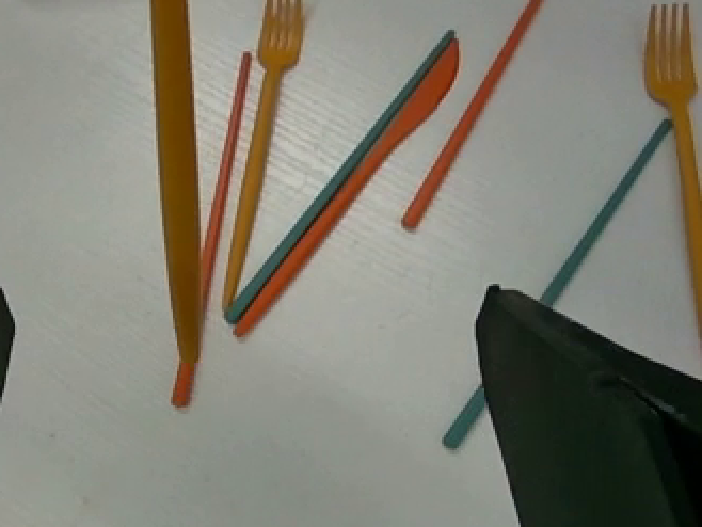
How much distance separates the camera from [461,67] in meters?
0.43

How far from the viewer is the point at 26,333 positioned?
1.362 ft

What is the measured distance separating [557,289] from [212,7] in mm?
233

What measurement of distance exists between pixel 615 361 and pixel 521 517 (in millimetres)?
38

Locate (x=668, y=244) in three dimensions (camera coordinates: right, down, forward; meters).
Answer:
(0.144, -0.010, 0.407)

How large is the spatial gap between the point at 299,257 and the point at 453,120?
0.339ft

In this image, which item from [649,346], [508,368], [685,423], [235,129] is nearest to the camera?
[685,423]

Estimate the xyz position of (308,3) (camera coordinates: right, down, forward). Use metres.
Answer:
(-0.023, -0.141, 0.447)

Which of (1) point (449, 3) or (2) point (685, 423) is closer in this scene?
(2) point (685, 423)

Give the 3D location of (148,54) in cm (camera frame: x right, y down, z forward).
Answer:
(-11.1, -11.5, 44.6)

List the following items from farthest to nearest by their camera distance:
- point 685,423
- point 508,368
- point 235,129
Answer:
1. point 235,129
2. point 508,368
3. point 685,423

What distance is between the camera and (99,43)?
450 millimetres

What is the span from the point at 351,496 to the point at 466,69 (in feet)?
0.71

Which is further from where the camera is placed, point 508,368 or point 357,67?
point 357,67

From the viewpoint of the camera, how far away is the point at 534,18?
43.6 cm

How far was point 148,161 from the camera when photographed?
433 mm

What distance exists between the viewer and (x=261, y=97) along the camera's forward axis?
16.88 inches

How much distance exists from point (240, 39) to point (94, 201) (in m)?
0.12

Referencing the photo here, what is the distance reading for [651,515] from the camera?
9.2cm

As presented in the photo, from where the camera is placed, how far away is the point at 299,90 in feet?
1.43

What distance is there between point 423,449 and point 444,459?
0.01 meters

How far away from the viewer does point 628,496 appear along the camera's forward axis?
3.83 inches

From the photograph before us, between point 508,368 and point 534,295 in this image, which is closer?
point 508,368
